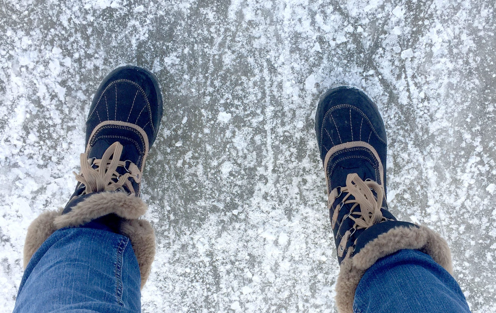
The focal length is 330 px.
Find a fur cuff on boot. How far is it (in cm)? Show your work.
Location: (92, 213)
Opposite edges: (32, 223), (153, 229)
Size in pixels = √((153 − 32)² + (229 − 223)²) = 121 px
True size ≈ 16.0 cm
Depth = focal length × true size ÷ size in pixels = 330 × 16.0 ÷ 121 = 43.6 cm
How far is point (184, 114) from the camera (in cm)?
57.2
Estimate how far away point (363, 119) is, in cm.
56.0
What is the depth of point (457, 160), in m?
0.570
